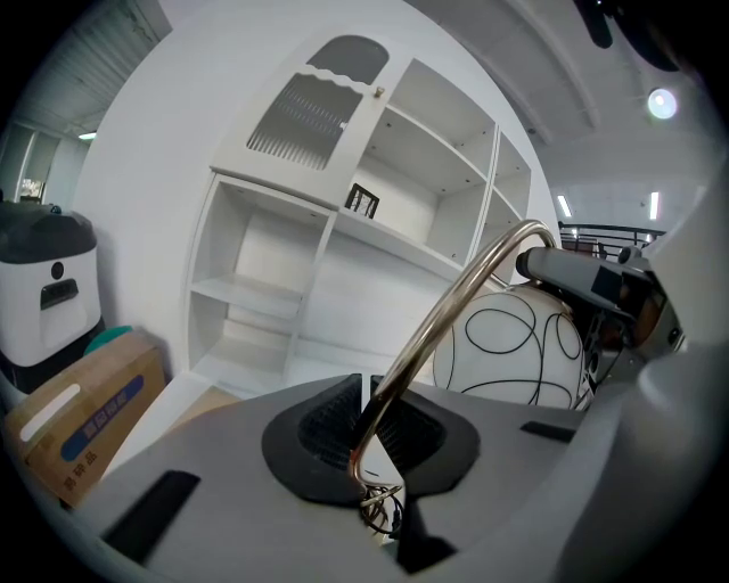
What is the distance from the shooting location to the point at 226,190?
0.29 m

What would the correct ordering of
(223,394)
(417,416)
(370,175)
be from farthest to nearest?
(370,175) > (223,394) > (417,416)

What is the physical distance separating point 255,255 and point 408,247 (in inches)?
19.28

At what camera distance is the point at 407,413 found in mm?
69

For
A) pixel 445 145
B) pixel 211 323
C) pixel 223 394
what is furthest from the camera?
pixel 211 323

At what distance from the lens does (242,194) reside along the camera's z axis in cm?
33.7

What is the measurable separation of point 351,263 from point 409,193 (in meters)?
0.37

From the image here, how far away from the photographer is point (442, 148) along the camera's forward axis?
15.27 inches

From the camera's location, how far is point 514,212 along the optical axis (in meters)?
0.50

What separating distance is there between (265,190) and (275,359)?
1.694 feet

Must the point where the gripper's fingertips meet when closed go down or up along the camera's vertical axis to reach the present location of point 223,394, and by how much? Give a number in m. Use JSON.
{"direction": "down", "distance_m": 0.180}

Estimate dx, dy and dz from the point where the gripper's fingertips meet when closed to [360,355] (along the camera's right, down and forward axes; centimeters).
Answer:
(-2.9, 22.2, 58.7)

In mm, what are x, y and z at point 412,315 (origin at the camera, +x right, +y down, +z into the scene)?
(210, 113, 743)

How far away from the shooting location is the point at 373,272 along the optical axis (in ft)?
2.13

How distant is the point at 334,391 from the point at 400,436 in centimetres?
4.3

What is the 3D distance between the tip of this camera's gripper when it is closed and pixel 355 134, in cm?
44.0

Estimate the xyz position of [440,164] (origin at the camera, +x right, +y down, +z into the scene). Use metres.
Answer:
(0.243, -0.411, 0.460)

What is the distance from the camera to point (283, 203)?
1.115 ft

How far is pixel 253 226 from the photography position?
0.49 m

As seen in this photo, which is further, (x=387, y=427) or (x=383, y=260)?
(x=383, y=260)

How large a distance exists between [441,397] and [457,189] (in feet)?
2.36

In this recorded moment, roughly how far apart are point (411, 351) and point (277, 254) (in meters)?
0.58

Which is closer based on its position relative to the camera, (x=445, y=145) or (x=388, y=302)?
(x=445, y=145)

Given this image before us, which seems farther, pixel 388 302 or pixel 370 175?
pixel 388 302

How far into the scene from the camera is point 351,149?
0.31 m

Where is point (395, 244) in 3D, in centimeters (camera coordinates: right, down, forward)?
(8.5, -13.1, 46.9)

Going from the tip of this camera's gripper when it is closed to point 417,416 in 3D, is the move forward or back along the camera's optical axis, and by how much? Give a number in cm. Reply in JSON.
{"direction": "back", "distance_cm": 4.7}
